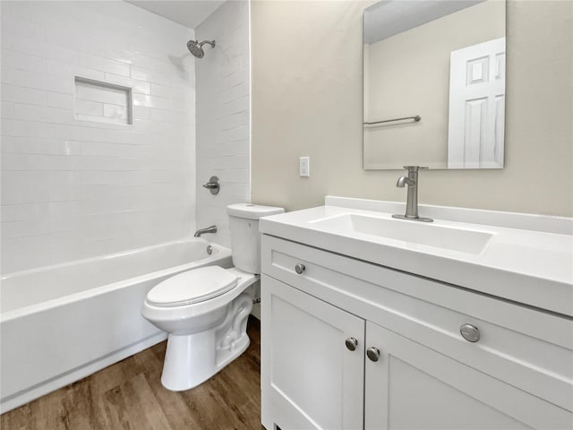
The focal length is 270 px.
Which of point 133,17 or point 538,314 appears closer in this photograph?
point 538,314

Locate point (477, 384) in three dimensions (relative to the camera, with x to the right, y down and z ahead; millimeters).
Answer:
(398, 353, 565)

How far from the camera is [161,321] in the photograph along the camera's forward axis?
4.09 feet

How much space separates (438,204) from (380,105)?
0.51m

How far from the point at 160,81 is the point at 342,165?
1788mm

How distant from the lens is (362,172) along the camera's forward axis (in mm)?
1307

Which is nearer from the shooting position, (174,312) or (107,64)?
(174,312)

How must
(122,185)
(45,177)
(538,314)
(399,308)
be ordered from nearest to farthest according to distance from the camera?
(538,314) → (399,308) → (45,177) → (122,185)

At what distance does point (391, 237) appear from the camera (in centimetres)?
106

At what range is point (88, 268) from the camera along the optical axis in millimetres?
1956

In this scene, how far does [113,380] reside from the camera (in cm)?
142

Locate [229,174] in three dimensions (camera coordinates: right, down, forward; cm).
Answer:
(-44, -32, 212)

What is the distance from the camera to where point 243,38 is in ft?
6.30

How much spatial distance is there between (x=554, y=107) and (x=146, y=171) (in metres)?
2.42

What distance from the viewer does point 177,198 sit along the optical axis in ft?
8.02

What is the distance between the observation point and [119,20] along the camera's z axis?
6.57 ft

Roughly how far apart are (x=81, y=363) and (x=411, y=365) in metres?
1.60

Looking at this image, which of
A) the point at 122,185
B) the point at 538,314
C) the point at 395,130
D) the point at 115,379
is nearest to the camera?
the point at 538,314

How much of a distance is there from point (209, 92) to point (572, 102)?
221 centimetres

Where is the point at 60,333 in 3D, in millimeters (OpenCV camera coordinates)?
(-1103, 579, 1324)

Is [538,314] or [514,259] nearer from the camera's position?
[538,314]

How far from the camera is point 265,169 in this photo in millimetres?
1815

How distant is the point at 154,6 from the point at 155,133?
93 centimetres
